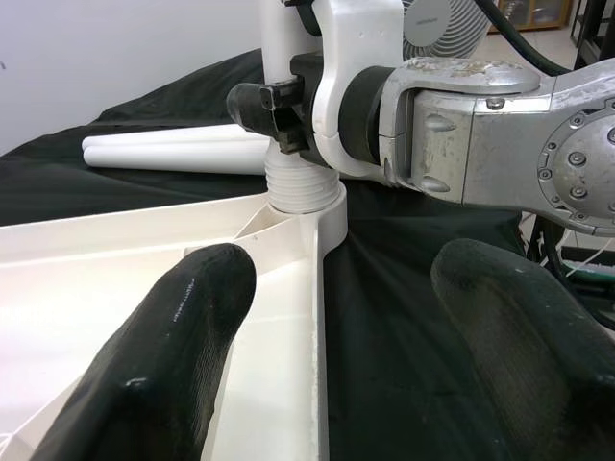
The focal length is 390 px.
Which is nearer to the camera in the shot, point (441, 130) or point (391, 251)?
point (441, 130)

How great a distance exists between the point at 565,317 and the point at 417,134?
0.372ft

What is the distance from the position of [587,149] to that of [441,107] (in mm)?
53

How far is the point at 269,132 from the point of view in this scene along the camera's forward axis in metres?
0.237

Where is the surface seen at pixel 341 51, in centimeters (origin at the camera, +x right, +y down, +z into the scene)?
(1.5, -8.5, 18.1)

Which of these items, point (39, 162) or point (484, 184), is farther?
point (39, 162)

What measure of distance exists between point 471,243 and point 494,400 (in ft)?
0.116

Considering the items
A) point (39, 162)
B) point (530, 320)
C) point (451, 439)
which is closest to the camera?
point (530, 320)

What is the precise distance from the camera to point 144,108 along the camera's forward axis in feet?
2.152

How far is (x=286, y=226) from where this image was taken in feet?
0.949

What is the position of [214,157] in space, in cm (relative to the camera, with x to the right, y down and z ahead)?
(-10.7, -8.2, 42.9)

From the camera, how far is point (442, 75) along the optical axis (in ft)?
0.489

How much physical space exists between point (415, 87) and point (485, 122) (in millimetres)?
32

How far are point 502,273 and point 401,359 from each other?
0.165 meters

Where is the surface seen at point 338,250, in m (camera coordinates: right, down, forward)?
(0.024, 0.017, 0.321)

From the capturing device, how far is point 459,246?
0.095 meters

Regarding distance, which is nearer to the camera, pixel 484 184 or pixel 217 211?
pixel 484 184

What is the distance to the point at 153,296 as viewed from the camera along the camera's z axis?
0.070 m

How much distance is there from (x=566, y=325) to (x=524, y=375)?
12 mm

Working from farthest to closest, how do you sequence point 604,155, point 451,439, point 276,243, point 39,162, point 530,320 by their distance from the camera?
point 39,162
point 276,243
point 451,439
point 604,155
point 530,320

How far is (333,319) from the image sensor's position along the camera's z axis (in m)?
0.257

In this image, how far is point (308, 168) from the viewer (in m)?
0.273

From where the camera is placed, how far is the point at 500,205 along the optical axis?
15.5cm
